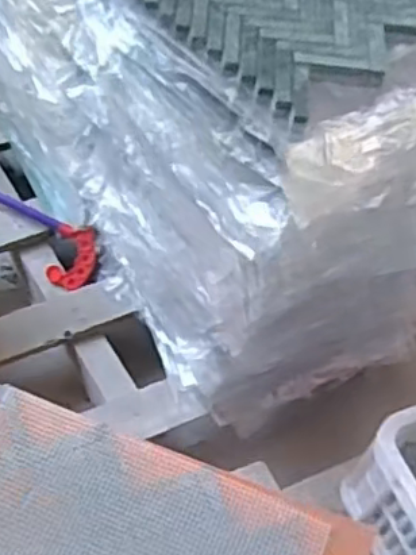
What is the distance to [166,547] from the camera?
570 millimetres

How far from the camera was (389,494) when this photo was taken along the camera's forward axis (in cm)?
75.5

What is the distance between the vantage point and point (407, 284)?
3.137 ft

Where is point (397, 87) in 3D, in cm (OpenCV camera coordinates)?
(14.9, -14.9, 66.6)

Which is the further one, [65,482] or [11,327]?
[11,327]

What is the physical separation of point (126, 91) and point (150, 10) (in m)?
0.073

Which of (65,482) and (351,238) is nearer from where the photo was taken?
(65,482)

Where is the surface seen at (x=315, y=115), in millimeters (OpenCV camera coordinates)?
(81, -122, 631)

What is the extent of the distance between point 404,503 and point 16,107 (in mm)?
667

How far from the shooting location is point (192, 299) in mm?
795

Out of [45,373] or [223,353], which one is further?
[45,373]

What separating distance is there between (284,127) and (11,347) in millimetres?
426

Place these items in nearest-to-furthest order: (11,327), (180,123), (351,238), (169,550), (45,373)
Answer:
(169,550) < (180,123) < (351,238) < (11,327) < (45,373)

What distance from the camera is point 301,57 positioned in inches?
26.05

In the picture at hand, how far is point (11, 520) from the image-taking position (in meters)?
0.555

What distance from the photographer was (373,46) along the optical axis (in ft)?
2.238

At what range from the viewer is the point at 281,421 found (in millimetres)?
938

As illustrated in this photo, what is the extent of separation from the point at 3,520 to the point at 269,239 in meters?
0.318

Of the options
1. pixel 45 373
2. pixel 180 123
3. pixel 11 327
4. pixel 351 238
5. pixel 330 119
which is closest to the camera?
pixel 330 119

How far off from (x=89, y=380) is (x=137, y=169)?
0.271 meters

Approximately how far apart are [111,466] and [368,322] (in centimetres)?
44.7

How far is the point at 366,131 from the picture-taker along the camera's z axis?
0.649m

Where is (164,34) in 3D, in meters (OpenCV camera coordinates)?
(-0.038, -0.199, 0.673)
